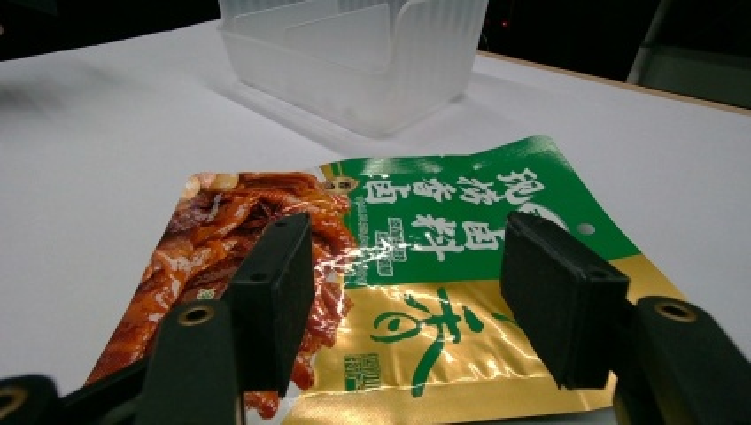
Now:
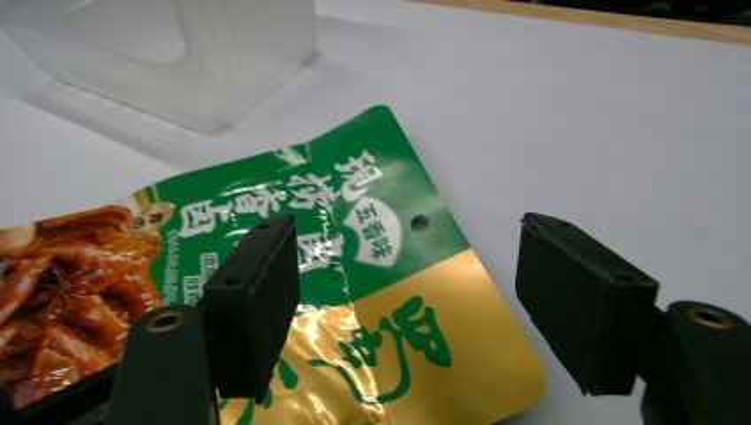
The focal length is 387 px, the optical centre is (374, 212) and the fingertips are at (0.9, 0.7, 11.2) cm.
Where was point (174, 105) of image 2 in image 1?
[353, 108]
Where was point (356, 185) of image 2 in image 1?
[520, 192]
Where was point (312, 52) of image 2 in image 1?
[459, 94]
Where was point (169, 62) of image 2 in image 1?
[371, 73]
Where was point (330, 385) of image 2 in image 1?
[511, 336]
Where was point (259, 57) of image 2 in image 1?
[429, 86]
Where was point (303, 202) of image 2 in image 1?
[471, 198]
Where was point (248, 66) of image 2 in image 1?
[420, 92]
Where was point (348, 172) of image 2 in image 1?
[510, 182]
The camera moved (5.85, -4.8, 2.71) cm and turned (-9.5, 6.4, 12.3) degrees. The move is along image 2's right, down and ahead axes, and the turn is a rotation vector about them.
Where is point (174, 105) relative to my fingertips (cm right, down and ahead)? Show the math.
Match in image 1: (353, 108)
Lens distortion: small
With the camera's turn undone = (353, 108) rotated by (9.5, -6.4, -12.3) degrees = (276, 46)
Disparity in x = 276 - 174 = 102 px
Pixels from centre = 276 - 374 = -98 px
Depth = (focal length × move right - pixels from centre × move ahead) / disparity = (387 × 5.85 - (-98) × 2.71) / 102 = (2263.95 - (-265.58)) / 102 = 2529.53 / 102 = 24.8 cm
Right of the camera ≈ -13.0 cm
Down from the camera ≈ -6.9 cm
From the fingertips = (right, down, depth) - fingertips = (-13.0, -6.9, 24.8) - (0.9, 0.7, 11.2) = (-13.9, -7.6, 13.6) cm
Between the fingers? no
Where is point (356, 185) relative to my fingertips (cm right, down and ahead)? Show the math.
Match in image 1: (520, 192)
Lens distortion: small
With the camera's turn undone = (520, 192) rotated by (9.5, -6.4, -12.3) degrees = (462, 103)
Disparity in x = 462 - 356 = 106 px
Pixels from centre = 462 - 374 = 88 px
Depth = (focal length × move right - pixels from centre × move ahead) / disparity = (387 × 5.85 - 88 × 2.71) / 106 = (2263.95 - 238.48) / 106 = 2025.47 / 106 = 19.1 cm
Right of the camera = (x - centre x) × depth / focal length = (356 - 374) × 19.1 / 387 = -0.9 cm
Down from the camera = (y - centre y) × depth / focal length = (185 - 212) × 19.1 / 387 = -1.3 cm
From the fingertips = (right, down, depth) - fingertips = (-0.9, -1.3, 19.1) - (0.9, 0.7, 11.2) = (-1.8, -2.0, 7.9) cm
Between the fingers? no
